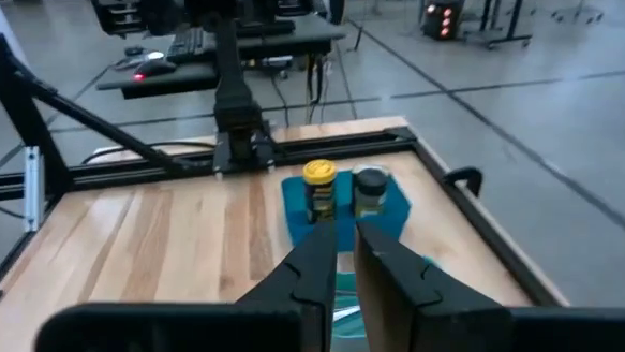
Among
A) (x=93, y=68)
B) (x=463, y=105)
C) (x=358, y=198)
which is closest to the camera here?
(x=358, y=198)

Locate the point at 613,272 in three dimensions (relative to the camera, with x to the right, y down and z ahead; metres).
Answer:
(1.324, 0.422, 1.519)

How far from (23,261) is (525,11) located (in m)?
6.59

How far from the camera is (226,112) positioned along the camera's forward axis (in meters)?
0.65

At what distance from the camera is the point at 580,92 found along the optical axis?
3124 millimetres

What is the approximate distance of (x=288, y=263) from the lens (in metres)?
0.07

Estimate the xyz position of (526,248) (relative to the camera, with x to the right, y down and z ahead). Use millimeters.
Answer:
(1026, 347, 1658)

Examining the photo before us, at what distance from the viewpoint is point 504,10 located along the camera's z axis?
193.63 inches

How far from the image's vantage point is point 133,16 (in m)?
0.28

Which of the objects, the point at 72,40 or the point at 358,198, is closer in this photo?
the point at 358,198

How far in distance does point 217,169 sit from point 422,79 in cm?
327.0

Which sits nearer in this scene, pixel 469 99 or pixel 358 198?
pixel 358 198

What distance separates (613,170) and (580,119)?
72.9 cm

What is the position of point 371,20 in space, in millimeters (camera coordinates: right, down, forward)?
(904, -2373, 5318)

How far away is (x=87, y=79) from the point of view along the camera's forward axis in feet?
11.09

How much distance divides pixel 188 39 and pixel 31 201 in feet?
2.94

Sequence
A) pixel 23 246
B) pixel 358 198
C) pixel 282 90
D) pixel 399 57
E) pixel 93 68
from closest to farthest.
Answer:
pixel 358 198 → pixel 23 246 → pixel 282 90 → pixel 93 68 → pixel 399 57

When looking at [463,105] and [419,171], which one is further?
[463,105]

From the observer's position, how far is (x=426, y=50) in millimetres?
4297

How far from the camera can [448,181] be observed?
2.084 ft

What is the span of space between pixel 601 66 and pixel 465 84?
5.257ft

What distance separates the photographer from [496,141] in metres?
2.49

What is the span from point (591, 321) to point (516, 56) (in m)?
4.79
